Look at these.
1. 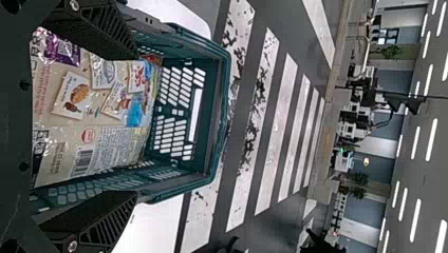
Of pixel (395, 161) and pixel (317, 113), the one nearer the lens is pixel (317, 113).
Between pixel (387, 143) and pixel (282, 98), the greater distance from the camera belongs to pixel (387, 143).
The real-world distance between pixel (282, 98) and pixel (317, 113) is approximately 2.5 m.
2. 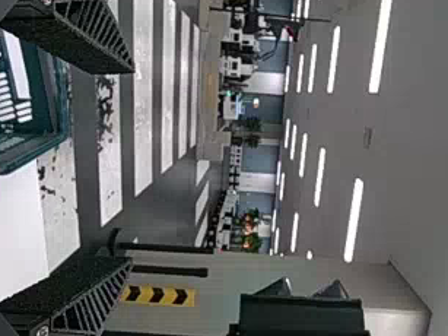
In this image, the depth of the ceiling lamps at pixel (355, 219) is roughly 4.2 m.
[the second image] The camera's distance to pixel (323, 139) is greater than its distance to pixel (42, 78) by 6.1 m.
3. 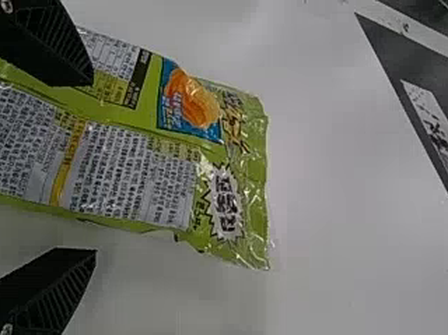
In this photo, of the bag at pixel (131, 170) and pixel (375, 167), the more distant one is pixel (375, 167).
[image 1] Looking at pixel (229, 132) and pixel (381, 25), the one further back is pixel (381, 25).
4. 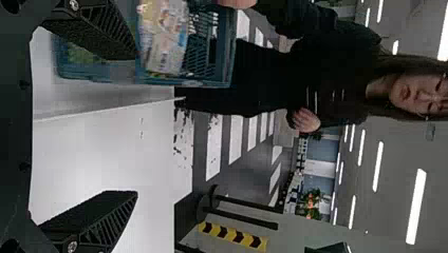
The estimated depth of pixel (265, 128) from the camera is 5.5 m.
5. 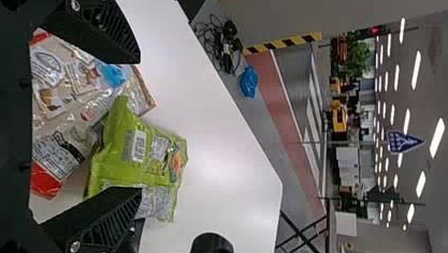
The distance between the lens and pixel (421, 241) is 5.0 m.
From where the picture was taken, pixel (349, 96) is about 8.2 m away.
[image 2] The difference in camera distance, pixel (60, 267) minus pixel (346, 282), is -0.6 m.
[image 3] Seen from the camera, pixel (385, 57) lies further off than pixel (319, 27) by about 2.1 m.
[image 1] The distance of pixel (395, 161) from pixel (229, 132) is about 12.9 m.
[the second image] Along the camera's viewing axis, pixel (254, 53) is 9.4 m out.
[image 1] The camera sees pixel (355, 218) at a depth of 12.5 m.
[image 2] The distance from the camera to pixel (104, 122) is 2.6 m.
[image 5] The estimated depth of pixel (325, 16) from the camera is 1.9 m.
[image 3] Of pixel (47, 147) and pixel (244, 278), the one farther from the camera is pixel (244, 278).
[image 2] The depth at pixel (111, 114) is 2.7 m.
